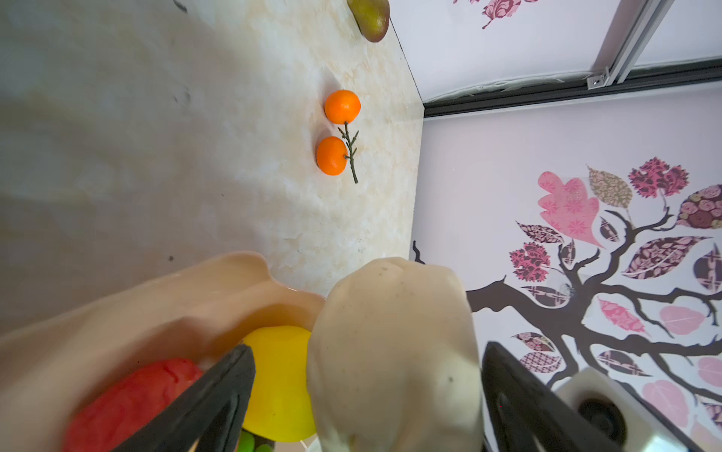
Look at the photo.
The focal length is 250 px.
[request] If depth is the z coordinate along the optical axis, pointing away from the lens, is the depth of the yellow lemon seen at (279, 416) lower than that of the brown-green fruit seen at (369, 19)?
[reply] yes
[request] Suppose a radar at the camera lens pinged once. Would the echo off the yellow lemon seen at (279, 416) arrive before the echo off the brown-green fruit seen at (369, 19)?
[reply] yes
